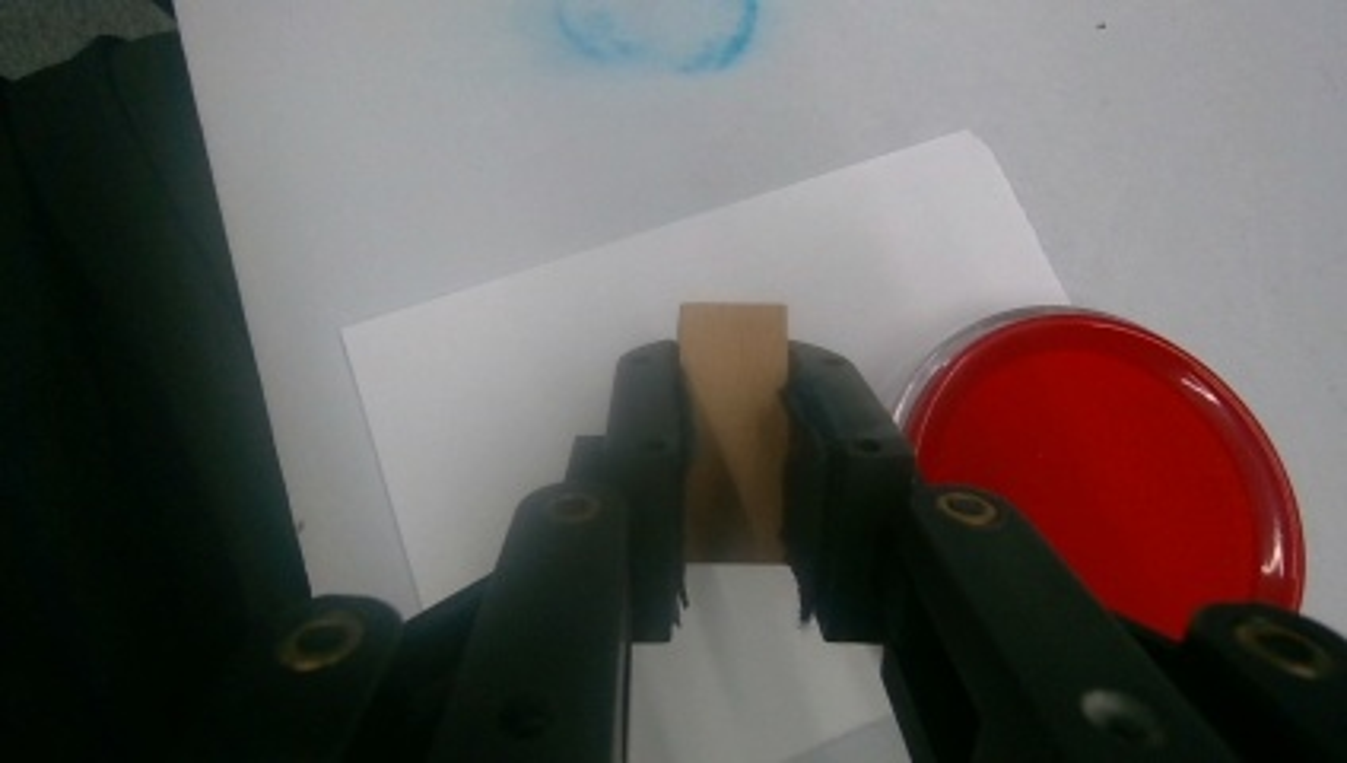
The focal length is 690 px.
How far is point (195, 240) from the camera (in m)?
0.139
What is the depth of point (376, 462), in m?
0.129
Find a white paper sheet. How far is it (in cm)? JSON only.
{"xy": [509, 367], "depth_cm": 13.6}
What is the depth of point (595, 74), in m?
0.156
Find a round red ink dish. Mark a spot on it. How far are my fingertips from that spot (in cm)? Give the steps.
Where the fingertips would meet: pixel (727, 421), depth ≈ 11.2 cm
Round red ink dish: pixel (1113, 462), depth ≈ 12.9 cm
Forward = object depth - fingertip depth = 12.9 - 11.2 = 1.7 cm
Right of the fingertips ≈ 7.4 cm
Down from the fingertips ≈ 0.9 cm
Distance = sqrt(forward^2 + right^2 + down^2) = sqrt(1.7^2 + 7.4^2 + 0.9^2) = 7.6 cm
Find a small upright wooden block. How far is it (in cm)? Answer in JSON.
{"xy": [732, 414], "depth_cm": 9.5}
